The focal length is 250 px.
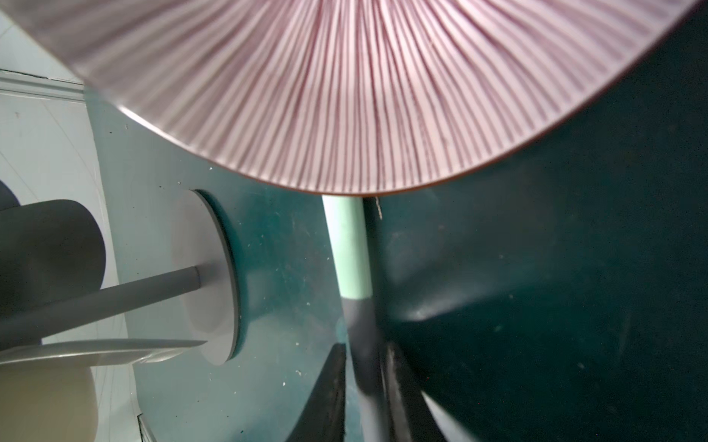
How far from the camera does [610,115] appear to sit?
5.0 cm

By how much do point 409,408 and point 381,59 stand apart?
0.084 metres

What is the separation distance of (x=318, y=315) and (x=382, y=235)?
5.6cm

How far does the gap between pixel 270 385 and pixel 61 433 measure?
0.410 feet

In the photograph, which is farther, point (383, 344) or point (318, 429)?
point (383, 344)

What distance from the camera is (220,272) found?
0.191 m

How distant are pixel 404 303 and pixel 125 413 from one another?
0.869 metres

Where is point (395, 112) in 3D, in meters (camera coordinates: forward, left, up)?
(0.069, -0.011, 0.028)

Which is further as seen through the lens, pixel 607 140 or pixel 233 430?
pixel 233 430

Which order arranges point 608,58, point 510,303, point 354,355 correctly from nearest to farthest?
point 608,58
point 510,303
point 354,355

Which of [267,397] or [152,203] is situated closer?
[267,397]

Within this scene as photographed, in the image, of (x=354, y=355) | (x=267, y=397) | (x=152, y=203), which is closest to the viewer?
(x=354, y=355)

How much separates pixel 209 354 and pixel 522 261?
255 millimetres

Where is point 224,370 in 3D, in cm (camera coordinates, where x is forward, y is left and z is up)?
(22.0, 10.7, -11.6)

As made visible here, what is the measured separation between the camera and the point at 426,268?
0.272 ft

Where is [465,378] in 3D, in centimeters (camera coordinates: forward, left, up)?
(7.9, -3.4, -4.5)

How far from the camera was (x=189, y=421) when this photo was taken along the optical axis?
31.8cm

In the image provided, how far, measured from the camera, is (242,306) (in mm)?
185

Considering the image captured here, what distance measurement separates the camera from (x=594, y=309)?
56 millimetres

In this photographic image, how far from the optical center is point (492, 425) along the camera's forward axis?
0.075m

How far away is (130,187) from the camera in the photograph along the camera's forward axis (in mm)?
405

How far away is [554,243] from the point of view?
60mm

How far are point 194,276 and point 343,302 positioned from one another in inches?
7.17
